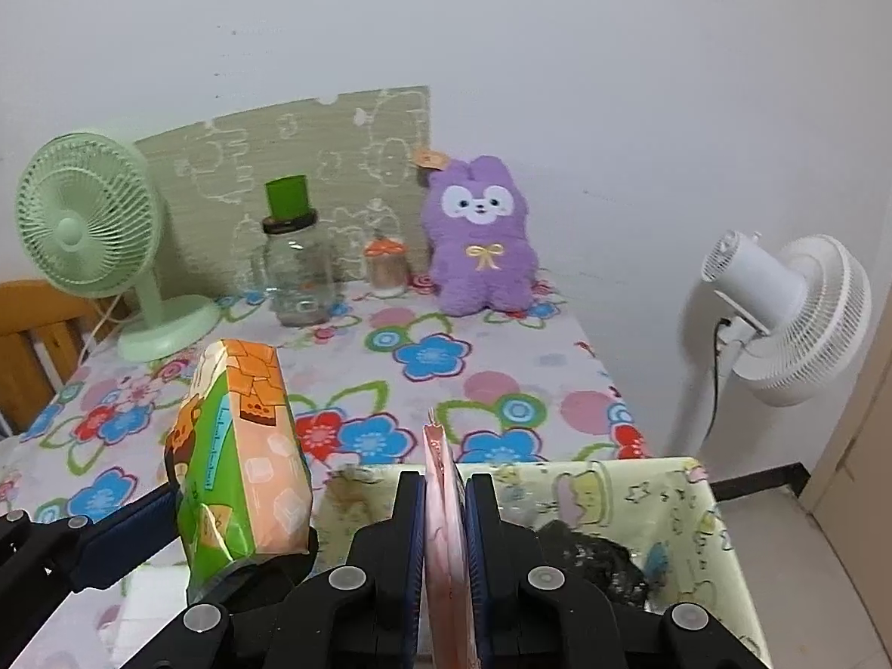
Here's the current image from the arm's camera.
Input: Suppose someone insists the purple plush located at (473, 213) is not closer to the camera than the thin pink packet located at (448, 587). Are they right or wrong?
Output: right
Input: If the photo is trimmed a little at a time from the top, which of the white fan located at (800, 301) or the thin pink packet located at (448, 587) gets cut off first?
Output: the white fan
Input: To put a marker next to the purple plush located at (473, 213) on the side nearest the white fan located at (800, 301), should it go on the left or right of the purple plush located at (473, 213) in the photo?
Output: right
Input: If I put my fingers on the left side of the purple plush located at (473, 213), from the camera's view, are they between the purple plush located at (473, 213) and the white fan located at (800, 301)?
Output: no
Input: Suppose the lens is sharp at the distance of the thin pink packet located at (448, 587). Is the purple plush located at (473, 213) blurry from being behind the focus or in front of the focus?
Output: behind the focus
